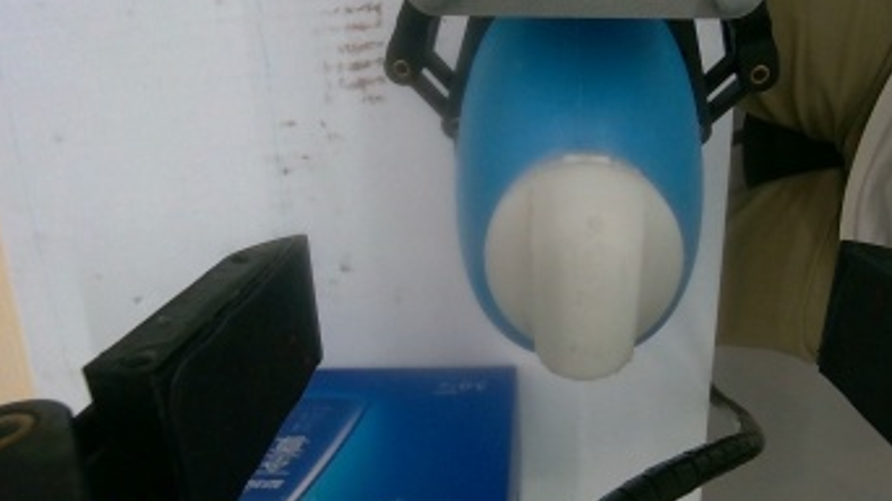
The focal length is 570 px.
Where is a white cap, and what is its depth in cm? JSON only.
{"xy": [582, 241], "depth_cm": 8.4}
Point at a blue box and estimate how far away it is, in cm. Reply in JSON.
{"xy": [389, 460], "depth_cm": 30.1}
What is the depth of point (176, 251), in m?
0.39
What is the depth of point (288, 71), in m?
0.36
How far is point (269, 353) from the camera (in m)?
0.08
